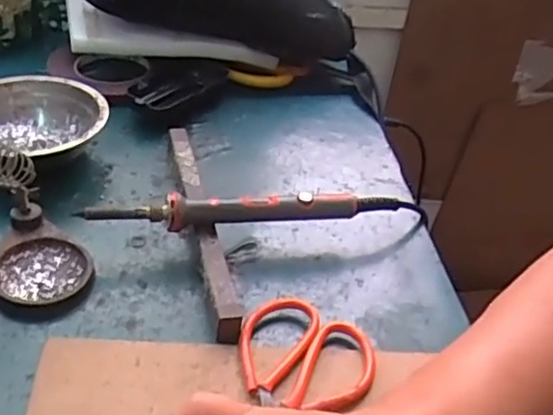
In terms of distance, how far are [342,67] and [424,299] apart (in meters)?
0.297

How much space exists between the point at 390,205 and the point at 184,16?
0.965 ft

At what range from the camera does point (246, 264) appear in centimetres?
43.8

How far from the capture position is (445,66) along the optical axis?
2.660 feet

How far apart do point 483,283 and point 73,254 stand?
28.93 inches

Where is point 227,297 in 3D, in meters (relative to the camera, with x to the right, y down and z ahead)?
(-0.030, 0.055, 0.382)

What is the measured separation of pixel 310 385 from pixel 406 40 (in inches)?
20.89

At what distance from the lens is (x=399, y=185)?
53.6 cm

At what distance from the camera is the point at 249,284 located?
16.66 inches

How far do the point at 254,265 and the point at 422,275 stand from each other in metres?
0.119

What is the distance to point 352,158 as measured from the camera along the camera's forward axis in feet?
1.832

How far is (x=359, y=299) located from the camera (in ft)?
1.394

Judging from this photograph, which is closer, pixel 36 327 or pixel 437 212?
pixel 36 327

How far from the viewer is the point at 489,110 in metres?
0.850

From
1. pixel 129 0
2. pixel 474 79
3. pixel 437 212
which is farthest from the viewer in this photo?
pixel 437 212

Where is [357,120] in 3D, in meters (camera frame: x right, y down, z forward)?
(0.076, -0.084, 0.607)

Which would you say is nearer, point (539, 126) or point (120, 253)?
point (120, 253)

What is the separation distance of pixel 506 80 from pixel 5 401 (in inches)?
28.68

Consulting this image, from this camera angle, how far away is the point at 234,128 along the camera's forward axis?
580 mm

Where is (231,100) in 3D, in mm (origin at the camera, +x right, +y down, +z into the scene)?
(-45, -105, 608)

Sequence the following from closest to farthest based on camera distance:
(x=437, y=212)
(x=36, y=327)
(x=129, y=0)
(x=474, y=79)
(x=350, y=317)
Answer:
(x=36, y=327), (x=350, y=317), (x=129, y=0), (x=474, y=79), (x=437, y=212)

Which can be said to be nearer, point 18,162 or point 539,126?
point 18,162

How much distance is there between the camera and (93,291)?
1.287ft
